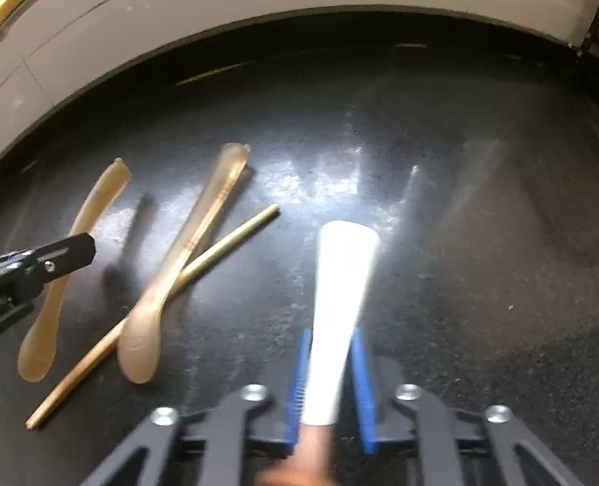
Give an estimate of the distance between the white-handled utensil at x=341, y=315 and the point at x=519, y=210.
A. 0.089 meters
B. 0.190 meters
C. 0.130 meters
C

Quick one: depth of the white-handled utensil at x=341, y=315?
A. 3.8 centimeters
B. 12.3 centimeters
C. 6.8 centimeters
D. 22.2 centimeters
B

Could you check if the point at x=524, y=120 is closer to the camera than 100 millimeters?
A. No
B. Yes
A

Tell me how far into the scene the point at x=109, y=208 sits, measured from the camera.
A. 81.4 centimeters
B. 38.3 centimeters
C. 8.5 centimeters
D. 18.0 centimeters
D

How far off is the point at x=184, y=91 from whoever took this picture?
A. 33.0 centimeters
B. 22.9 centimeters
B

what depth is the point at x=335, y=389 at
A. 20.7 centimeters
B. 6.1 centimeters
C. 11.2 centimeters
C

